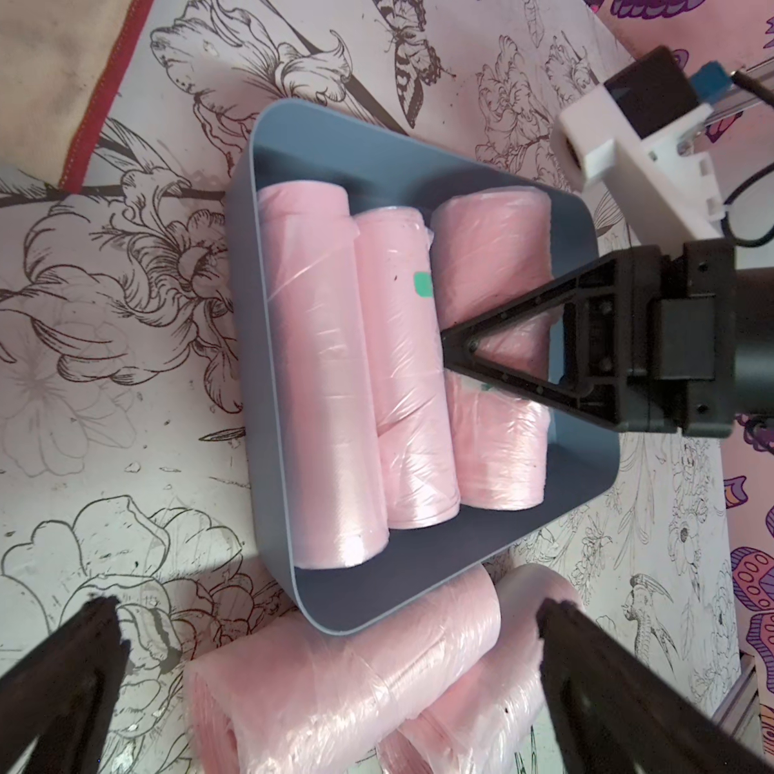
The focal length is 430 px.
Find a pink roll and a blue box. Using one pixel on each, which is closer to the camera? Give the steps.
Pink roll: at (296, 697), depth ~ 13.9 cm
Blue box: at (309, 143), depth ~ 18.0 cm
Compare the depths: 13.9 < 18.0
Answer: pink roll
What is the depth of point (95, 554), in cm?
14.8
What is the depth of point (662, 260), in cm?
16.1
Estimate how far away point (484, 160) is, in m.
0.30
